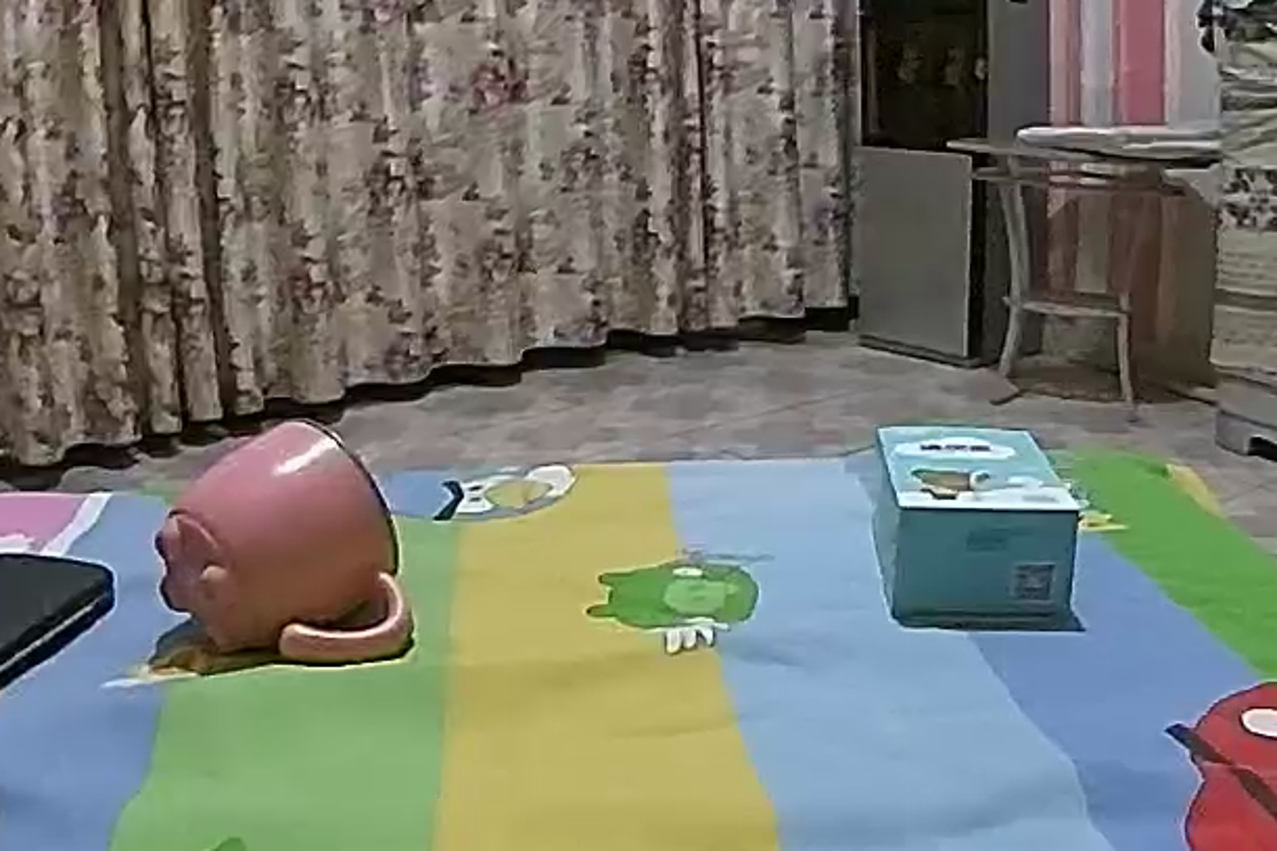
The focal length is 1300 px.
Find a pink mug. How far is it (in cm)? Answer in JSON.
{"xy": [276, 546], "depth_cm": 45.8}
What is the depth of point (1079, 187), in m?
2.711
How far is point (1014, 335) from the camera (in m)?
2.751
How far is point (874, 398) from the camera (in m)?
2.690
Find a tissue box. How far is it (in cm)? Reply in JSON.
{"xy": [974, 509], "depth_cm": 46.8}
